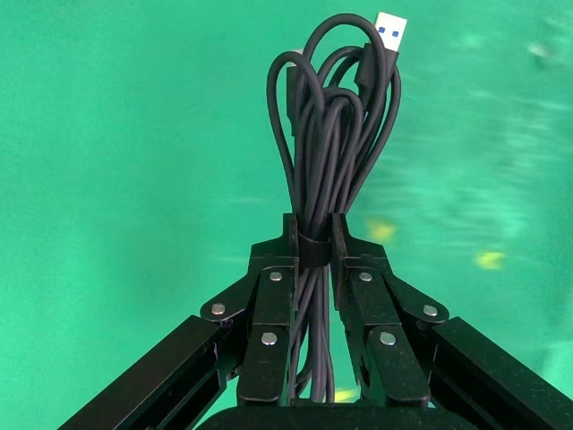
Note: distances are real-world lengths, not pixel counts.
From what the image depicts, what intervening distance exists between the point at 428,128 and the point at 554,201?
80 millimetres

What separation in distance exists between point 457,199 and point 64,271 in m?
0.279

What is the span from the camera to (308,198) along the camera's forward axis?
157 millimetres

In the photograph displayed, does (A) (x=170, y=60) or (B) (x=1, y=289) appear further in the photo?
(B) (x=1, y=289)

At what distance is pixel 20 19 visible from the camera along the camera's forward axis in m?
0.266

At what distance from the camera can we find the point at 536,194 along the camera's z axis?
214mm

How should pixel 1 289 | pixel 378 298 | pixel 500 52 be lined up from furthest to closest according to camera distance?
pixel 1 289, pixel 500 52, pixel 378 298

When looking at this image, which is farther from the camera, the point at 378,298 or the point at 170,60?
the point at 170,60

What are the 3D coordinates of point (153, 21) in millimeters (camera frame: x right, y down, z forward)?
(-83, -122, 246)

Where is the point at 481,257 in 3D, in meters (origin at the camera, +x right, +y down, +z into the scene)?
(0.115, 0.025, 0.226)

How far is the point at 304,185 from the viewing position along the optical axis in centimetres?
16.0

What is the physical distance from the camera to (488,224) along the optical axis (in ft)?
0.729

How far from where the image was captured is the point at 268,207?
0.818 feet

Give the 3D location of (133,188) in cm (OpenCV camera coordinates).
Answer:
(-10.4, -1.8, 26.8)

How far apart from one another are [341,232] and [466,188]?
11.3cm

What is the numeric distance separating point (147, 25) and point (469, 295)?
0.853 ft

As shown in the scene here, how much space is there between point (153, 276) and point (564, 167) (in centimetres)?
26.4

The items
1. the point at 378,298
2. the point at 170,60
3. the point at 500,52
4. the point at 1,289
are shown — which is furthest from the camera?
the point at 1,289

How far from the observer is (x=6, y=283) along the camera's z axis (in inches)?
12.06

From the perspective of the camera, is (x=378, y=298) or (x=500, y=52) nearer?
(x=378, y=298)

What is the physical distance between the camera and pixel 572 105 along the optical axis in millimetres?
204

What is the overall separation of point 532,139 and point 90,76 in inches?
10.82

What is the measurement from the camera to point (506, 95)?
210mm
